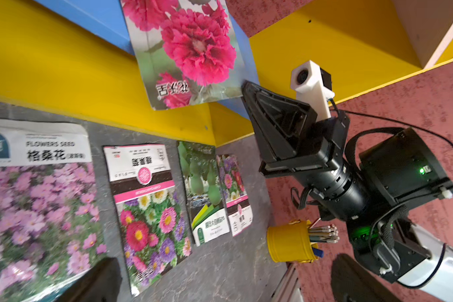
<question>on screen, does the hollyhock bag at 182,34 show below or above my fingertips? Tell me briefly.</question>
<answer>The hollyhock bag at 182,34 appears above the fingertips in the camera image.</answer>
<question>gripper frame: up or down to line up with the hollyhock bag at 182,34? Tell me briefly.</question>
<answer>Shift up.</answer>
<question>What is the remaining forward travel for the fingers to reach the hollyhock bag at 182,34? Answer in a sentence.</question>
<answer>Along the tool axis, the hollyhock bag at 182,34 sits beyond the tool tip by 0.153m.</answer>
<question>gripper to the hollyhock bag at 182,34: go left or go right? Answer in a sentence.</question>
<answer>To bring the tool in line with the hollyhock bag at 182,34, nudge it left.</answer>
